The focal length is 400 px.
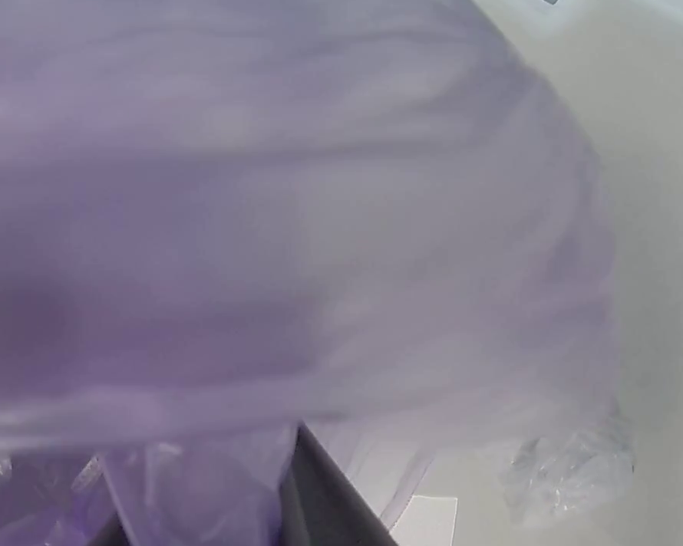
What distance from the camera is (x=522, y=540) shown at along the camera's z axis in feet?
0.941

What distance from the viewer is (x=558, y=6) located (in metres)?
0.382

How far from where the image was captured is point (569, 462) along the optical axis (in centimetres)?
25.9

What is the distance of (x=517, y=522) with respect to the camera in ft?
0.953

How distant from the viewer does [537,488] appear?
0.271 m

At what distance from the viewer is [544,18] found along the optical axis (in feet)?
1.262
